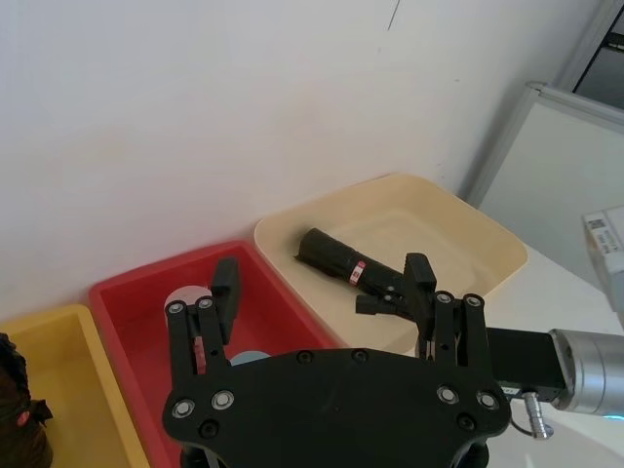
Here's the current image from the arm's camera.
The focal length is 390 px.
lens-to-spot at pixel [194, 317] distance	15 cm
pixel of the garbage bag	[336, 257]
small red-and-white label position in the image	[358, 272]
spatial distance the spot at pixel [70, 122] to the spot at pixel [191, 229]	17 cm
